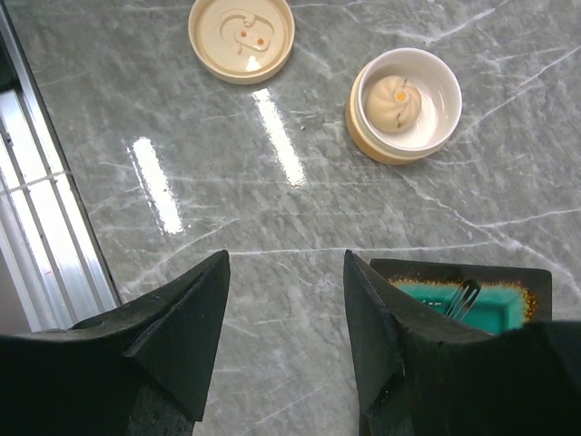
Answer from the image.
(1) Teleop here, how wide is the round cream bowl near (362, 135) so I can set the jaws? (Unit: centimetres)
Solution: approx. 11.8 cm
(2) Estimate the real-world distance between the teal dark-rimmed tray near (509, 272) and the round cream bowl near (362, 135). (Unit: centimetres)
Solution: approx. 22.4 cm
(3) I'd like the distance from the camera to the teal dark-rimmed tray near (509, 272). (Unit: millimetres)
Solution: approx. 393 mm
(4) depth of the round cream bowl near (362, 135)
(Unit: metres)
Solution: approx. 0.370 m
